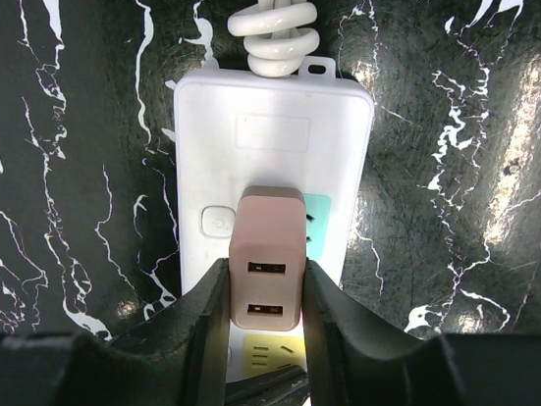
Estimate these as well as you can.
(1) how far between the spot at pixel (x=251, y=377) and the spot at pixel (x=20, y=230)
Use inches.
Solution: 6.3
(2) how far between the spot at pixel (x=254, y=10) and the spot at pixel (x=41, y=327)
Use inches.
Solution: 9.7
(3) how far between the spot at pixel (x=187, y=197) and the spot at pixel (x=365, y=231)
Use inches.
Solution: 3.8
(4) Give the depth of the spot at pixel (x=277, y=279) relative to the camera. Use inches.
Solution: 5.1
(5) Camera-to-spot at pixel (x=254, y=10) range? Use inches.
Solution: 5.9
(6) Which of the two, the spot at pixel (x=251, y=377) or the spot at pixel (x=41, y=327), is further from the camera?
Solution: spot at pixel (x=41, y=327)
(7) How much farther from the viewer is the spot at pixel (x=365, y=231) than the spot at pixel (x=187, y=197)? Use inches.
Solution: 1.4
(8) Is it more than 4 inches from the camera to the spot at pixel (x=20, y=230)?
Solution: yep
